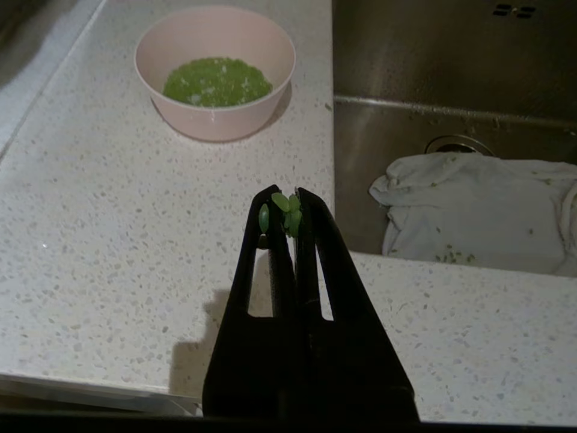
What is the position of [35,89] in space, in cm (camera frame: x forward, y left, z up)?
(30.4, 21.3, 10.7)

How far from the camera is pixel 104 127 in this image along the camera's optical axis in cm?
29.6

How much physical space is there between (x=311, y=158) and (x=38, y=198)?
0.204 meters

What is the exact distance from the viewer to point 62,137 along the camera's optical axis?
11.27 inches

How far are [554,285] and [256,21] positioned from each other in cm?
29.6

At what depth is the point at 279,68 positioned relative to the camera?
32.1cm

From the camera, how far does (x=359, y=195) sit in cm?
57.4

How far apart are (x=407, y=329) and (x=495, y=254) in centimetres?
34.2

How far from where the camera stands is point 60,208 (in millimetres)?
257

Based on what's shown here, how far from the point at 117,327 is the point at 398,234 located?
0.401m

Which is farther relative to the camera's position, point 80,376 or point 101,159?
point 101,159

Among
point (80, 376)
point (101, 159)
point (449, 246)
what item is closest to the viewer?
point (80, 376)

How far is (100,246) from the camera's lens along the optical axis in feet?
0.815

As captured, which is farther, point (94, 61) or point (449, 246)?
point (449, 246)

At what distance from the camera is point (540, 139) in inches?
25.63

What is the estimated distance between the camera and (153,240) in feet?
0.838

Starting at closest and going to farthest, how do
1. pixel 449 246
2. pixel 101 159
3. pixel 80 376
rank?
pixel 80 376
pixel 101 159
pixel 449 246

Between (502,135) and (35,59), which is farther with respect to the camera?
(502,135)

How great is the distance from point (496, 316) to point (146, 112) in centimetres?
29.6

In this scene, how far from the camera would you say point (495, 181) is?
0.581 m

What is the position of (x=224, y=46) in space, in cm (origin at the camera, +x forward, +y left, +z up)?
(33.6, 5.7, 14.9)

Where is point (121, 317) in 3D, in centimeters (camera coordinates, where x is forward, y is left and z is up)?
(22.9, 10.3, -6.2)

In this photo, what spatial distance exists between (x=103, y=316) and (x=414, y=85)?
56.4 centimetres
